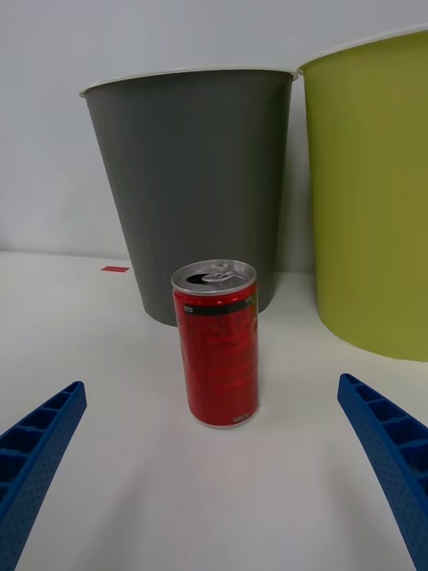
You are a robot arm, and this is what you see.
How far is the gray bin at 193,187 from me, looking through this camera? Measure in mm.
292

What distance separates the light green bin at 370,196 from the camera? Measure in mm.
250

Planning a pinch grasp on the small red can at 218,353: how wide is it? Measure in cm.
4.8

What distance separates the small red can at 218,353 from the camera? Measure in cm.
20.9

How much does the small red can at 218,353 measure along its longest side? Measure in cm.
11.3

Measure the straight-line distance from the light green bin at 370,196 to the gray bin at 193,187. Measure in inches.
5.4

